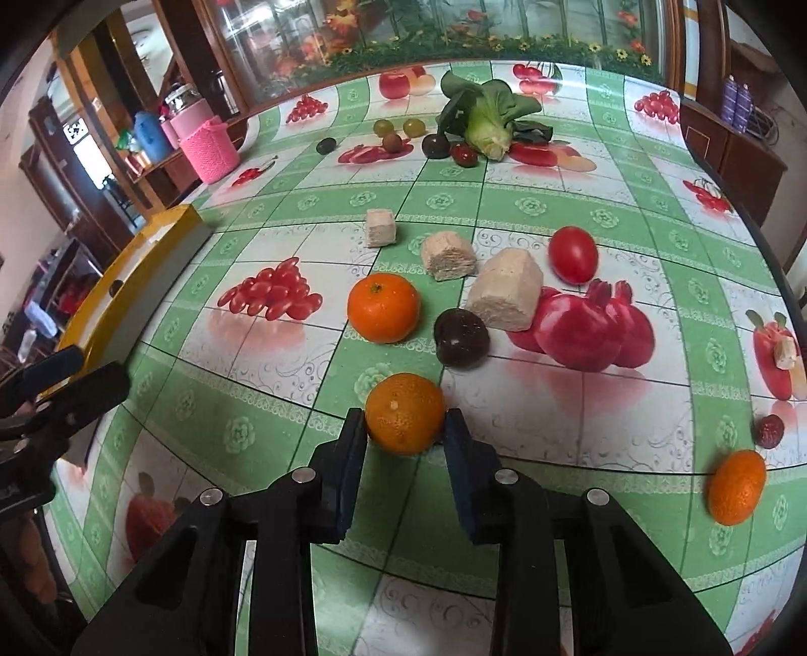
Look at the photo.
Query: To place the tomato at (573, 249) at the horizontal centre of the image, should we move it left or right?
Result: left
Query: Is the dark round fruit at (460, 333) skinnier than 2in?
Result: yes
